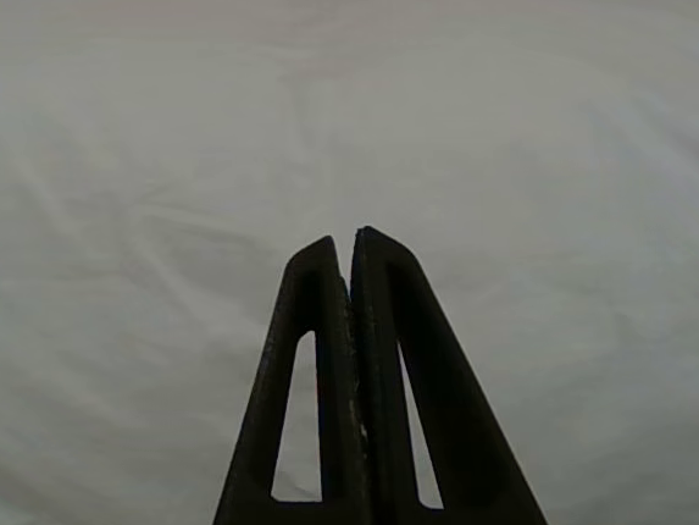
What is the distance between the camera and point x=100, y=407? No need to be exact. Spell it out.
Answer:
forty-two centimetres
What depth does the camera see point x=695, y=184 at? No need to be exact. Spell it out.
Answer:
forty-three centimetres
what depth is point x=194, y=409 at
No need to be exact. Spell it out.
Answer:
forty-two centimetres
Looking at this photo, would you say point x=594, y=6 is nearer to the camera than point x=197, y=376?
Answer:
no
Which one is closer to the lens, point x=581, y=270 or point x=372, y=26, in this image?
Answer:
point x=581, y=270
